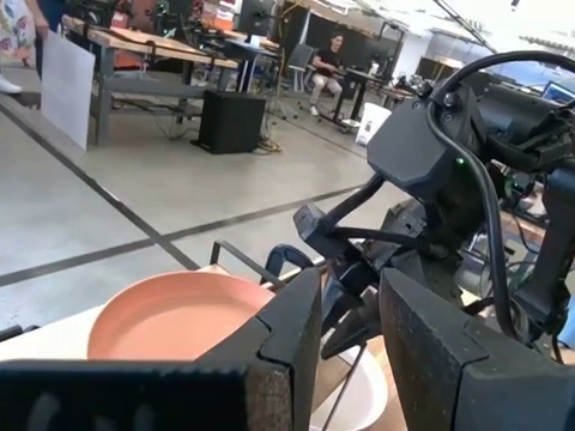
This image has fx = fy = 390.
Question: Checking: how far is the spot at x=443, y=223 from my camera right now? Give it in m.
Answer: 0.3 m

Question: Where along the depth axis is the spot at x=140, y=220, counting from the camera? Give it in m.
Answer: 2.5 m

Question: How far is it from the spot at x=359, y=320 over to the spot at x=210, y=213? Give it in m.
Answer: 2.5 m

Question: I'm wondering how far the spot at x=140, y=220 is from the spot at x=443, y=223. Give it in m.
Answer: 2.4 m

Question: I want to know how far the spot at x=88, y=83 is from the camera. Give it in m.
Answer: 3.1 m

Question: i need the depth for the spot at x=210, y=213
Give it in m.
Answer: 2.8 m

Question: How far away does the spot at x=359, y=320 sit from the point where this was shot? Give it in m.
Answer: 0.3 m

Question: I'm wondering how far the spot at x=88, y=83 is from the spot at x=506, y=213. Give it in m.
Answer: 3.1 m

